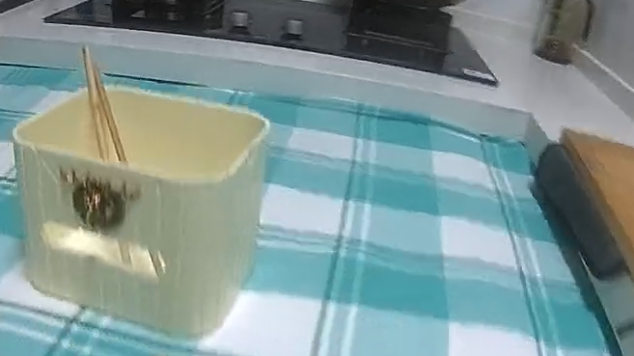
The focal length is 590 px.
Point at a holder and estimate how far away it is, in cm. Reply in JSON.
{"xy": [141, 205], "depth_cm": 36.2}
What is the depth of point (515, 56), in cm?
107.9
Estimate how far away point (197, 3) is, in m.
1.024
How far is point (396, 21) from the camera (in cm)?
97.9
